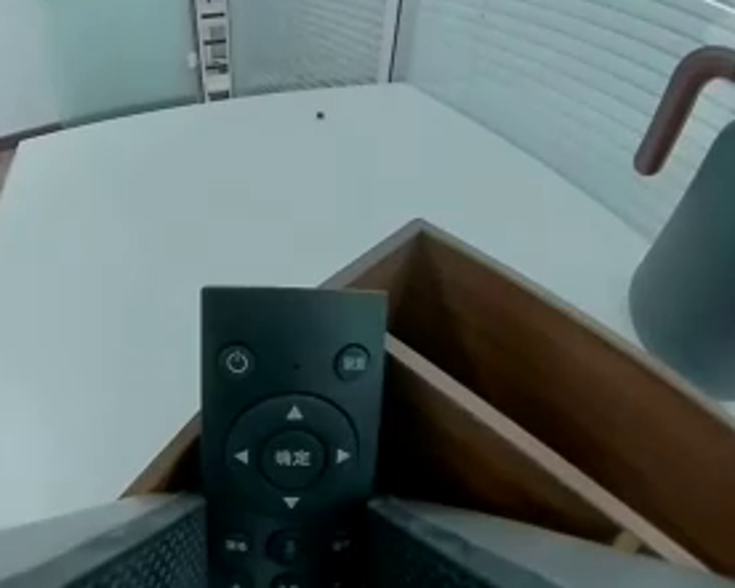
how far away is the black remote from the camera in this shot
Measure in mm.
97

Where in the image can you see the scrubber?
not in this picture

